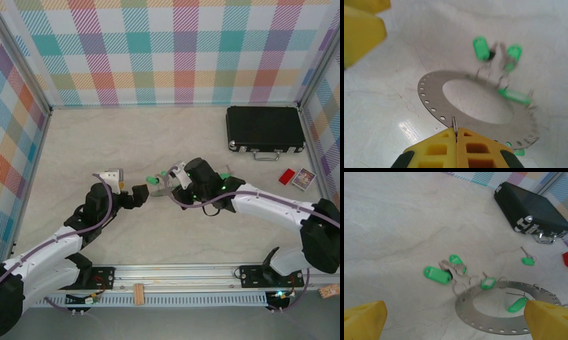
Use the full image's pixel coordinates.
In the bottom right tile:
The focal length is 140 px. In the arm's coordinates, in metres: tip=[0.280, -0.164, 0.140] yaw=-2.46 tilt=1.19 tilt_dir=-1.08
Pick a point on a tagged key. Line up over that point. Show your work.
Tagged key: at (488, 283)
Going straight down, the gripper lands at: (414, 337)
Offset right in the picture ≈ 0.123 m
Offset up in the picture ≈ 0.100 m
Picture right, in the arm's axes = (cos(yaw), sin(yaw)) = (cos(-2.46), sin(-2.46)) = (-0.777, -0.630)
Picture up, in the arm's axes = (-sin(yaw), cos(yaw)) = (0.630, -0.777)
Move = offset right * picture right + offset up * picture up = 0.123 * (-0.777, -0.630) + 0.100 * (0.630, -0.777) = (-0.033, -0.155) m
New position = tip + move = (0.280, -0.164) + (-0.033, -0.155) = (0.247, -0.319) m
Length of the move = sqrt((-0.033)^2 + (-0.155)^2) = 0.158 m
Lined up already (within 0.02 m)? 0.158 >= 0.02, so no
